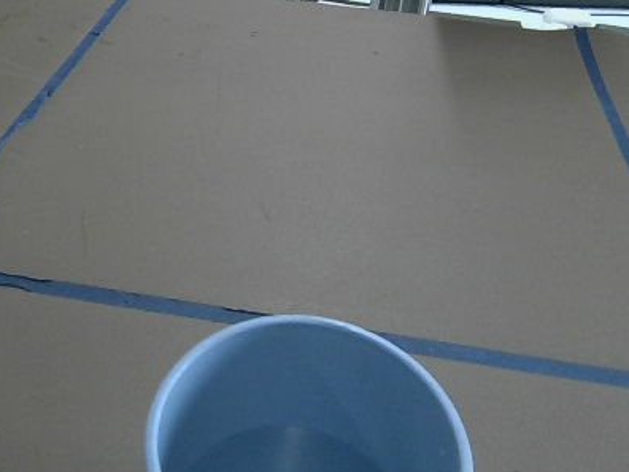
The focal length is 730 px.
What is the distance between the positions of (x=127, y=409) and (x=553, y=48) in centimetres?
49.4

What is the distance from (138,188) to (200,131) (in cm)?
7.4

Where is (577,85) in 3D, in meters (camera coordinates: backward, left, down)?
(-0.589, -0.205, -0.118)

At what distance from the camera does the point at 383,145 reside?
0.488 meters

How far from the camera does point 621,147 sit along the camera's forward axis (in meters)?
0.521

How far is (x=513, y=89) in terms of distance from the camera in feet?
1.870

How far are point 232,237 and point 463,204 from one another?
0.143 m

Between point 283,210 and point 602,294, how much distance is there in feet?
0.571

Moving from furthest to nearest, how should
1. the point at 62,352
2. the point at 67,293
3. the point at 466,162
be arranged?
the point at 466,162 → the point at 67,293 → the point at 62,352

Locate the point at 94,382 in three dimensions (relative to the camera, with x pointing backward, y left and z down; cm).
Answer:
(-31.0, 9.4, 6.3)

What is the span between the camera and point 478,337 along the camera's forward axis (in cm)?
36.2

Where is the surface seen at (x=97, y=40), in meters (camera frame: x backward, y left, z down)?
(-0.560, 0.170, -0.154)

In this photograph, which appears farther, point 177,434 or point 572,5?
point 572,5

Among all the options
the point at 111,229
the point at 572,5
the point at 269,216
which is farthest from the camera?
the point at 572,5

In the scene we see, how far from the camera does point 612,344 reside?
0.370 meters

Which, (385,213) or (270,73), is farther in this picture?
(270,73)

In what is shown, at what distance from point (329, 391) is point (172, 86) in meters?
0.352

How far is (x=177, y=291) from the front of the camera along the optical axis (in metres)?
0.359

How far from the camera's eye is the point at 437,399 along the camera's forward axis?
7.57 inches

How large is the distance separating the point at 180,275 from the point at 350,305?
0.086m

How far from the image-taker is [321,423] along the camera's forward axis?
227mm

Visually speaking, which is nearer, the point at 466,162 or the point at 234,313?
the point at 234,313

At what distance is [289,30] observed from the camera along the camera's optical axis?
2.010 feet
